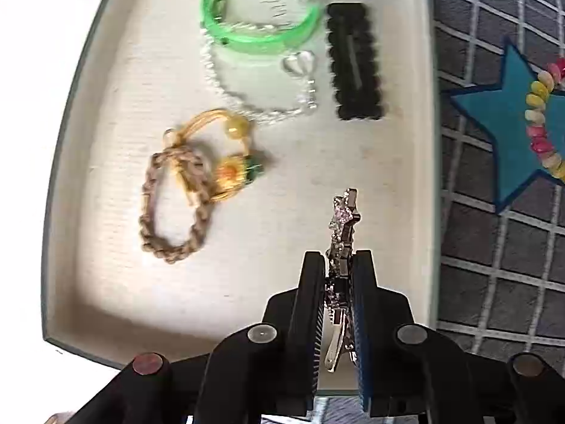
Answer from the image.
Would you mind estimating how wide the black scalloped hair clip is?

About 0.029 m, judging by the image.

